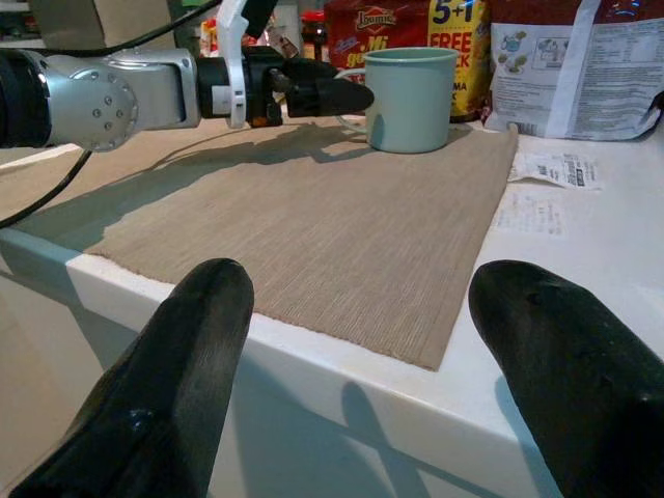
**Question:** Please determine how far apart the spot at pixel (571, 186) and the paper receipt at (554, 170) are. Use a full sentence.
**Answer:** The distance of the spot at pixel (571, 186) from the paper receipt at (554, 170) is about 2.5 cm.

**Question:** I need to know: is the spot at pixel (420, 339) nearer the camera than the paper receipt at (554, 170) is? True or false?
**Answer:** true

**Question:** How far does the camera sit from the spot at pixel (187, 173)? Use a full sentence.
**Answer:** The image puts the spot at pixel (187, 173) at a depth of 36.7 cm.

**Question:** Depth to the spot at pixel (479, 78), please. Use a full sentence.
**Answer:** From the lens, the spot at pixel (479, 78) is about 43.9 cm away.

